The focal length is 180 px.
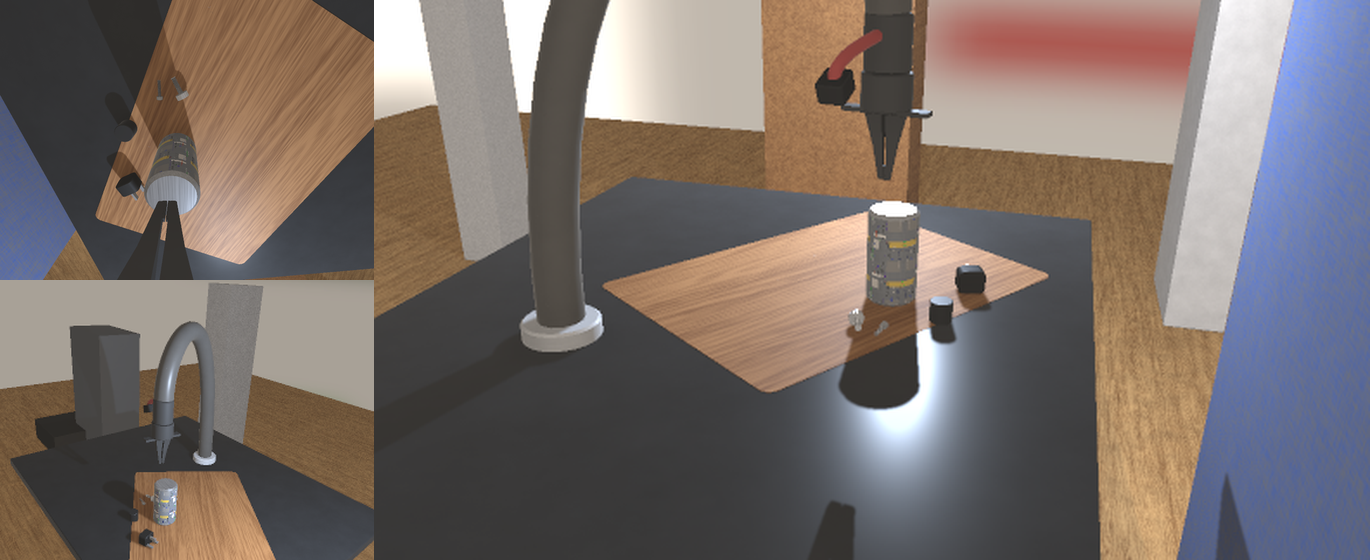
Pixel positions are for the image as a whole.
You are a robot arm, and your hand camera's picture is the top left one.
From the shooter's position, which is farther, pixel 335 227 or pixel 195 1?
pixel 335 227

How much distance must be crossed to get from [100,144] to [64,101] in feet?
0.281

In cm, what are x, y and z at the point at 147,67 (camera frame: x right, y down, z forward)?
(-5.8, -10.7, 26.2)

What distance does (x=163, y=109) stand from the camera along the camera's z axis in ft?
0.941

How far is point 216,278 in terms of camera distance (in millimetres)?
470

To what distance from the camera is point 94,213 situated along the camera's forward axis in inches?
14.89

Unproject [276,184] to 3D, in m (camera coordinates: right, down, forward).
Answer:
(0.174, 0.087, 0.346)

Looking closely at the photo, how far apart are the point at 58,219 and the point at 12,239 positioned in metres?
0.162

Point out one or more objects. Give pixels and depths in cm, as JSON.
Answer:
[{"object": "cylinder", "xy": [125, 131], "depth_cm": 27.2}, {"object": "bolt", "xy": [179, 90], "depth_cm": 26.2}, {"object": "can", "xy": [174, 174], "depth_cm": 19.3}, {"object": "plug", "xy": [130, 185], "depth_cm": 30.8}]

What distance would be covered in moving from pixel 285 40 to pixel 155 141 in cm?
24.7

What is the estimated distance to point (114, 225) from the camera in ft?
1.286

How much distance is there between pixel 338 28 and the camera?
0.241m

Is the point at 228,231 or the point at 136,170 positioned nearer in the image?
the point at 136,170

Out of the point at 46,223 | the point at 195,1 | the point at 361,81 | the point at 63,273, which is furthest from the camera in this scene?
the point at 63,273

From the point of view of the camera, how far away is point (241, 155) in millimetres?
321

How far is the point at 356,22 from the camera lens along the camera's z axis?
23.9cm

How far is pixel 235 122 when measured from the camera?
0.969 feet
